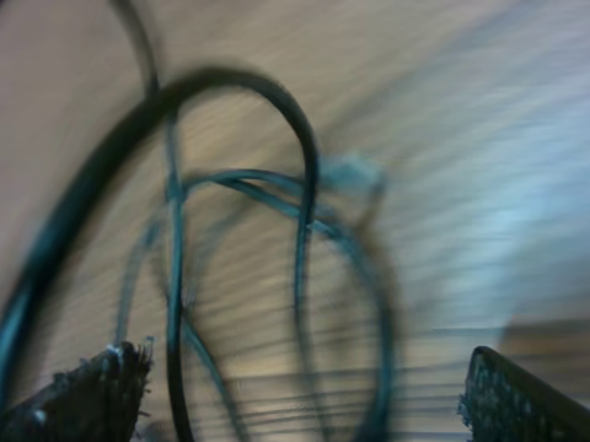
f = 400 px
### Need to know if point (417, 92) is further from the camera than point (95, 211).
no

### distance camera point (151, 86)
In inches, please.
10 in

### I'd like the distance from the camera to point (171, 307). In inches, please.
8 in

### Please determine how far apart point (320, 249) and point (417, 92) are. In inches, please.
3 in

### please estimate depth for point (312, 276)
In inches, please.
7 in

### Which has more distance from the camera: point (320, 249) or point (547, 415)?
point (320, 249)

